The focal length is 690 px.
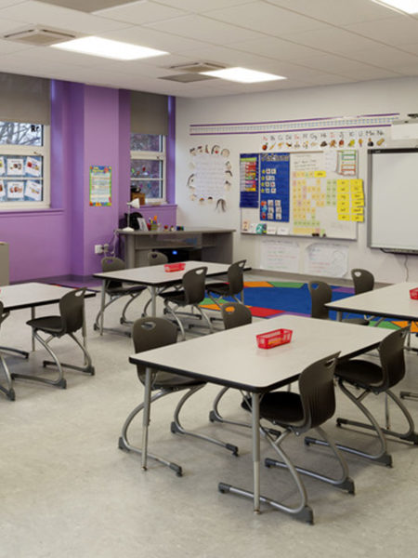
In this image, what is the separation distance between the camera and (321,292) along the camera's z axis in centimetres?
561

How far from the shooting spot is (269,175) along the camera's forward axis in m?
10.4

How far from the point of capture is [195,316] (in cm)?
768

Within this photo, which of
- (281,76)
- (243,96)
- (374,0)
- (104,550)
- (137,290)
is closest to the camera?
(104,550)

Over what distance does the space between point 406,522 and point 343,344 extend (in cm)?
107

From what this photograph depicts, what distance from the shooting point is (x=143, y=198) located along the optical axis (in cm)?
1091

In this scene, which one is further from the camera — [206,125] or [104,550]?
[206,125]

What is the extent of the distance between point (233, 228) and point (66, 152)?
2.87 meters

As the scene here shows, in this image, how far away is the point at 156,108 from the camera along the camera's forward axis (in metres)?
11.3

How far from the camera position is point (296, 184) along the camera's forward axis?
10.1 meters

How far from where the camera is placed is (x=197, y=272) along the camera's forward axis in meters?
6.52

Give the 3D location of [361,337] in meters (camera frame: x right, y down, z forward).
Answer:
(0.90, 0.34, 4.08)

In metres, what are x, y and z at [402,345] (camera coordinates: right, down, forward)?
(1.12, 0.38, 3.98)

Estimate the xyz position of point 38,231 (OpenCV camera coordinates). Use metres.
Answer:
(-2.40, -0.67, 9.69)

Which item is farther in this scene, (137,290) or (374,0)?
(137,290)

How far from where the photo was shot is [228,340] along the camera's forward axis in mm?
3953

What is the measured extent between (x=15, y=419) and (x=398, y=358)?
7.95 feet

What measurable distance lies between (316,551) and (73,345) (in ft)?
12.8

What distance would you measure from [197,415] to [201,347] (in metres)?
0.92

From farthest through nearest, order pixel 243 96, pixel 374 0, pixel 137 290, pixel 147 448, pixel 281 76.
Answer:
pixel 243 96 → pixel 281 76 → pixel 137 290 → pixel 374 0 → pixel 147 448

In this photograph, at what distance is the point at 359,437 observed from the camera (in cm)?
417

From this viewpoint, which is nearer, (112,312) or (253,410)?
(253,410)

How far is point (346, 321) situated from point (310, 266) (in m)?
4.49
